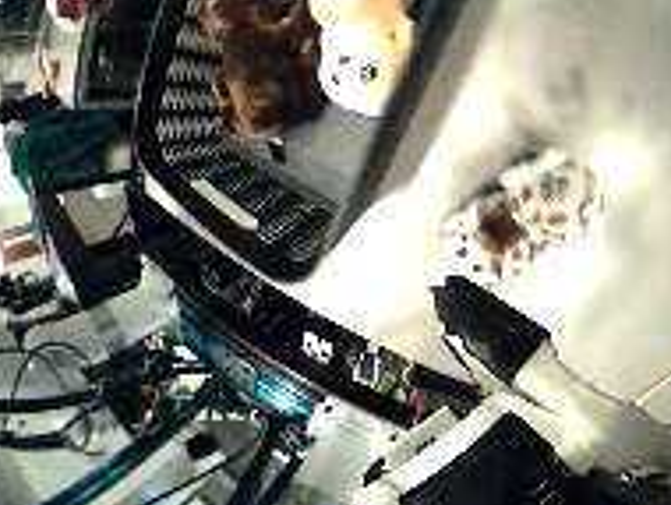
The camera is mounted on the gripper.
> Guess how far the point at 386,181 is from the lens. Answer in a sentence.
From the lens, the point at 386,181 is about 29.2cm away.
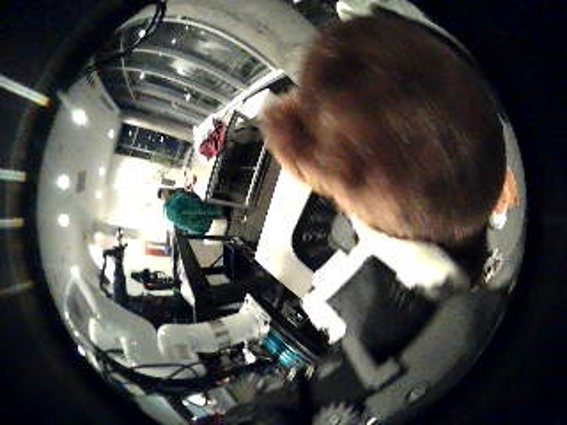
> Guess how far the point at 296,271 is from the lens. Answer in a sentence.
From the lens, the point at 296,271 is about 38.7cm away.
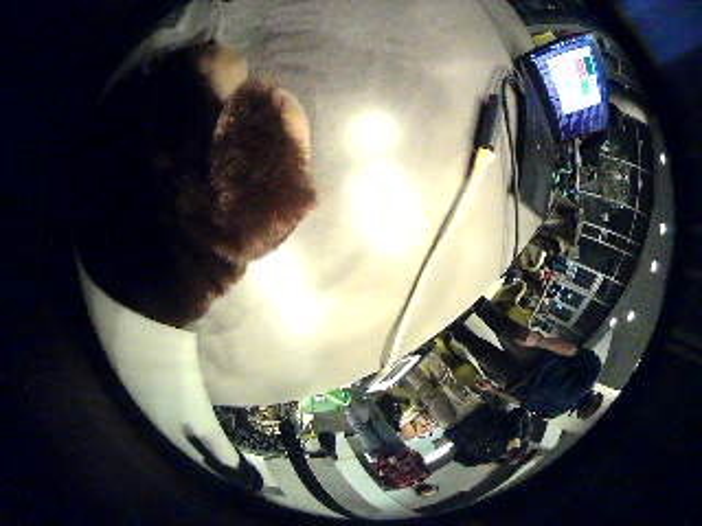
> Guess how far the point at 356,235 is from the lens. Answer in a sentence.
From the lens, the point at 356,235 is about 10.0cm away.
